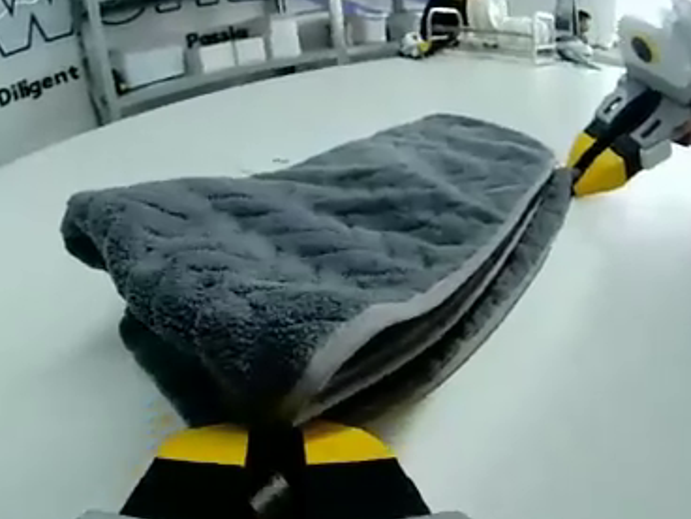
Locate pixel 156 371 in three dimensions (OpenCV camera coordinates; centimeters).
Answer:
(-8.1, 5.0, 15.7)

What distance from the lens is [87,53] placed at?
1.730 m

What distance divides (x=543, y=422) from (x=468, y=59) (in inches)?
49.47

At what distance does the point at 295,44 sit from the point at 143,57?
1.048 metres

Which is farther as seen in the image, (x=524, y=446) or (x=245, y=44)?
(x=245, y=44)

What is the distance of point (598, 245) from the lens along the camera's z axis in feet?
0.738

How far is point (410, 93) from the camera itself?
2.146 ft

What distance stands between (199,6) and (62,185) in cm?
246.8

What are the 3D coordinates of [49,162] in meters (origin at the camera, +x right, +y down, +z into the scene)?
(-0.488, -0.163, 0.518)

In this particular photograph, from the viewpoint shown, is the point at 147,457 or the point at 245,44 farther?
the point at 245,44

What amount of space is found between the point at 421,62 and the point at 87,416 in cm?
117.9

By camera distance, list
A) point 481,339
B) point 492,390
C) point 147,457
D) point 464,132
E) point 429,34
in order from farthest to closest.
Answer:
1. point 429,34
2. point 464,132
3. point 481,339
4. point 492,390
5. point 147,457

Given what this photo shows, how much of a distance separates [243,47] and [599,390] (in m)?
2.565

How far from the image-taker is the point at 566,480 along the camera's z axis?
0.108 meters

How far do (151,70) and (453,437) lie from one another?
234.1cm

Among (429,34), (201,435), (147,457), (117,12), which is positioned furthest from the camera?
(117,12)

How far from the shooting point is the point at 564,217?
0.250 metres

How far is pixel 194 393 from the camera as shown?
14.5cm

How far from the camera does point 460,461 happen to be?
121 mm

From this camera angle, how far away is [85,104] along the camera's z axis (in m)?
1.876

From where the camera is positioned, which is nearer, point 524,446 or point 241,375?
point 241,375

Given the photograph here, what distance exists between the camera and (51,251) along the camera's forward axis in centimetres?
26.0

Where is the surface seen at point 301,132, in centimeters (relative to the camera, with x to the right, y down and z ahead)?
(-5.1, -15.6, 47.2)
